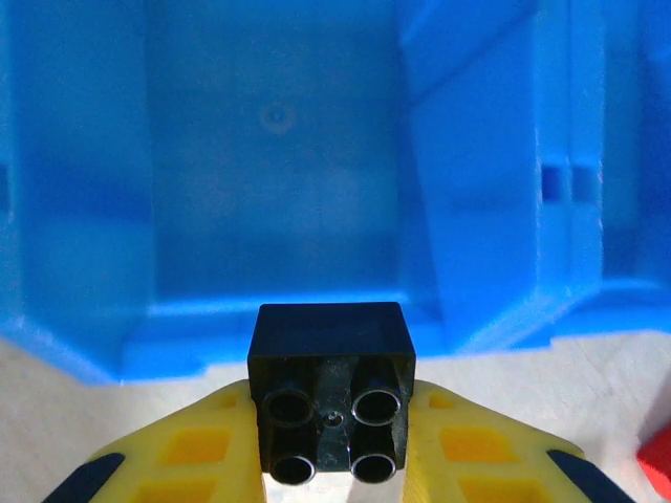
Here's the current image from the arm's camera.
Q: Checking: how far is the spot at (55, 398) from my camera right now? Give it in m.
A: 0.198
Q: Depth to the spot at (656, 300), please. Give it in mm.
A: 209
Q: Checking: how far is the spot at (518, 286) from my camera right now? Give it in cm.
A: 12.2
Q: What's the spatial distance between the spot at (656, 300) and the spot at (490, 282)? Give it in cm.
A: 13.6
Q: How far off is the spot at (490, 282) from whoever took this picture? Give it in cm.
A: 13.7
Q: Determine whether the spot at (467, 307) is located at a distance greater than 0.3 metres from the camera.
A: no
